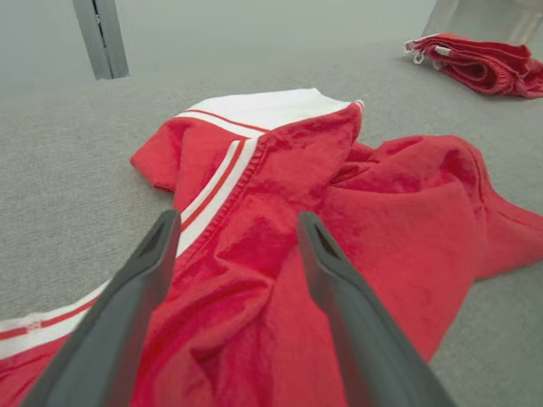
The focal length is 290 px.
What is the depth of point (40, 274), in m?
0.169
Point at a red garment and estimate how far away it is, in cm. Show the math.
Position in the image: (496, 67)
Edges: (474, 91), (481, 42)
Span in the image = √((481 − 474)² + (91 − 42)²) = 49 px
Real span ≈ 5.8 cm
Distance from the camera = focal length × real span ÷ span in the image = 290 × 5.8 ÷ 49 = 34.3 cm
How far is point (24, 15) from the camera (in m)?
0.503
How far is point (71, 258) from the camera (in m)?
0.177
